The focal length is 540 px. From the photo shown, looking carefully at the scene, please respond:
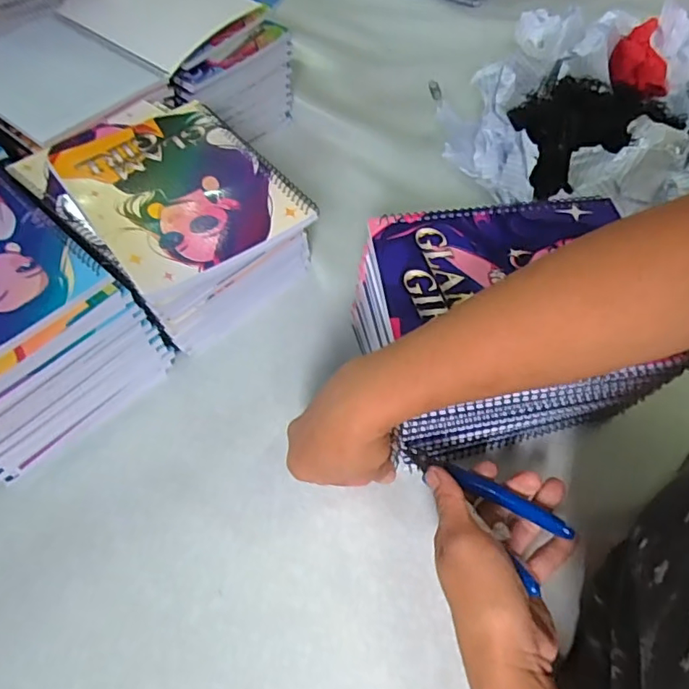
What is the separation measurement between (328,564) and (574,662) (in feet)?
0.549

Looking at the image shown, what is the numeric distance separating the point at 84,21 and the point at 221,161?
31.2 cm

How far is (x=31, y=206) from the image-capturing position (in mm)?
426

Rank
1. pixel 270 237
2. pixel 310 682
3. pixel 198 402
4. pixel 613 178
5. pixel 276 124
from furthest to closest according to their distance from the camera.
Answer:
1. pixel 276 124
2. pixel 613 178
3. pixel 198 402
4. pixel 270 237
5. pixel 310 682

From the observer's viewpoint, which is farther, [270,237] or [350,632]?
[270,237]

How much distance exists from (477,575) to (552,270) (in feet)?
0.535

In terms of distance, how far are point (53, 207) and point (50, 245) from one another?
0.168 feet

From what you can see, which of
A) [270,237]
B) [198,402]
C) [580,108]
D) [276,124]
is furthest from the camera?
[276,124]

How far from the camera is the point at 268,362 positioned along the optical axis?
0.489 metres

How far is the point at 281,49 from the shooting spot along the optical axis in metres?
0.616

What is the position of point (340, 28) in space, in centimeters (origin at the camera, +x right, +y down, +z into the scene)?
(-0.6, -47.7, 81.0)

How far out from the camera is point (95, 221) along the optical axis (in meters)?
0.418

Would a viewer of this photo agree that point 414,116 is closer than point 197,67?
No

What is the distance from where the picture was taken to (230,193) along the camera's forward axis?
437mm

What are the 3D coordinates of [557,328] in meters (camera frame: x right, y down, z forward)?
(0.101, -0.008, 0.255)

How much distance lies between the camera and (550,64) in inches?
23.71

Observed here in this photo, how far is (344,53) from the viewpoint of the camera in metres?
0.779

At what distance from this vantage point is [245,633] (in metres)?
0.358

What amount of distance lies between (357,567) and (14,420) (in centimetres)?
26.4

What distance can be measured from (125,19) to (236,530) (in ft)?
1.903

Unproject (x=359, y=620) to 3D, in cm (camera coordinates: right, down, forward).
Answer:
(1.0, 18.7, 36.3)

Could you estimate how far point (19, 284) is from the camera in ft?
1.255
